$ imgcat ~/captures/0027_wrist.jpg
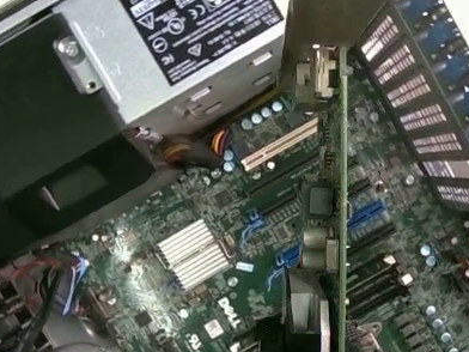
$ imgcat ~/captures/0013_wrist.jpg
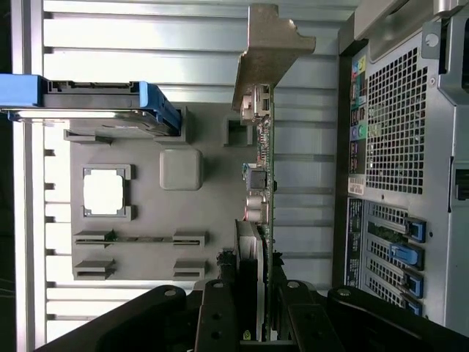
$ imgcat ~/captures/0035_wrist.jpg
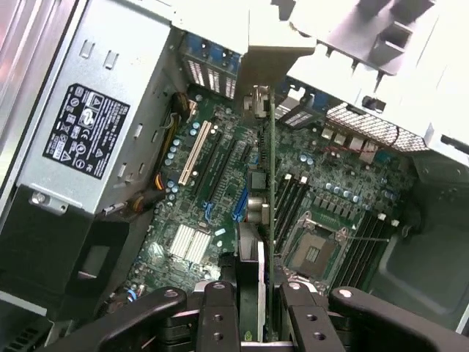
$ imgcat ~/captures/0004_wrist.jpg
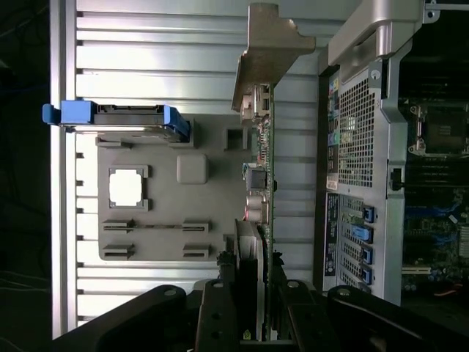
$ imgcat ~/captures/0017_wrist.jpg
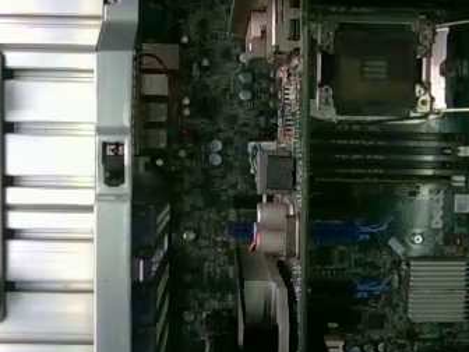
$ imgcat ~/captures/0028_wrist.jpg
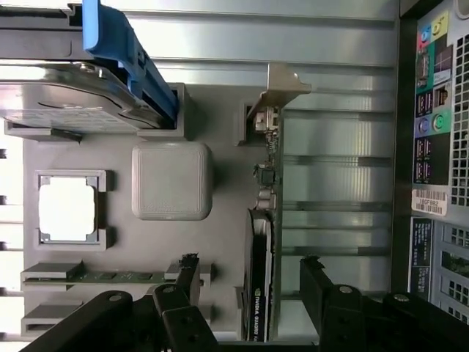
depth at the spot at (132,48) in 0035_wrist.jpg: 22.6 centimeters
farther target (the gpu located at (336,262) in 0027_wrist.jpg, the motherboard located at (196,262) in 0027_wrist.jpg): the motherboard
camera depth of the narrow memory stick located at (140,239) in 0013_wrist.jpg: 33.2 centimeters
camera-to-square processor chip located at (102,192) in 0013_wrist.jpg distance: 32.1 centimeters
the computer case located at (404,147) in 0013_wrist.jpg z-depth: 22.9 centimeters
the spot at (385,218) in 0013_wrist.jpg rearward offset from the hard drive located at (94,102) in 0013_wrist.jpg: 10.3 centimeters
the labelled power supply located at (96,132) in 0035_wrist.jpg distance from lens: 22.9 centimeters
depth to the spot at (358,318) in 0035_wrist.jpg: 9.4 centimeters
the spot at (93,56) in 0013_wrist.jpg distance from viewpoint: 33.8 centimeters
